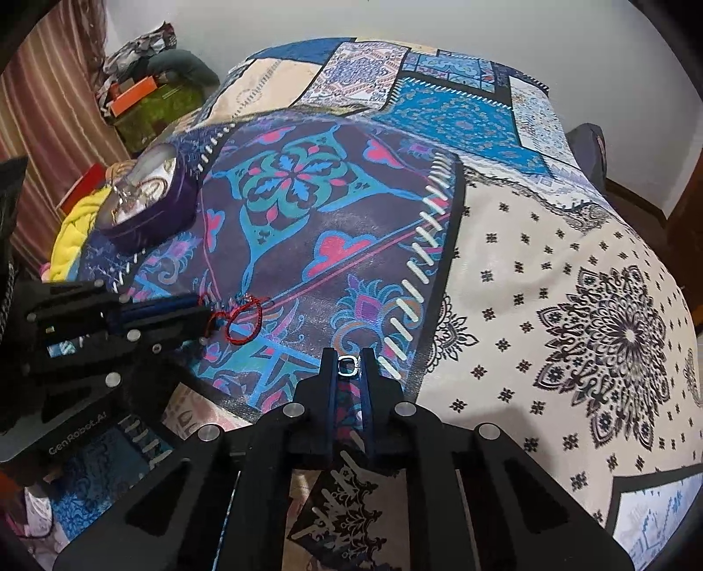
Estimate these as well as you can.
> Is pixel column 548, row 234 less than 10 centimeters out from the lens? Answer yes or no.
No.
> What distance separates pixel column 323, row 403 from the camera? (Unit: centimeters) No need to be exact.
8 centimeters.
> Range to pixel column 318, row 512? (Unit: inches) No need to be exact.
3 inches.
